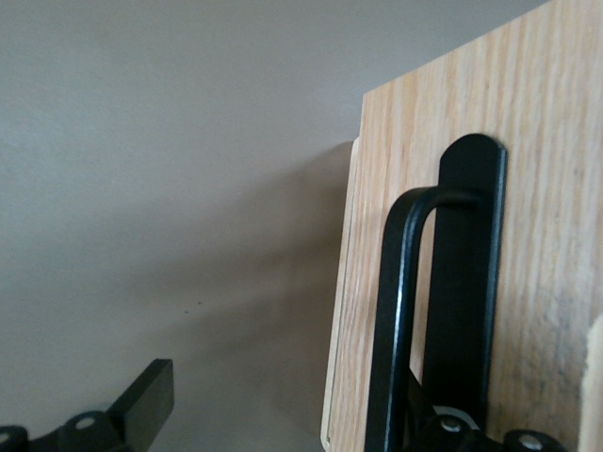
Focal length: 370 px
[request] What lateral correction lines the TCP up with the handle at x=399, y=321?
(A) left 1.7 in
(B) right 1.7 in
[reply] (B)
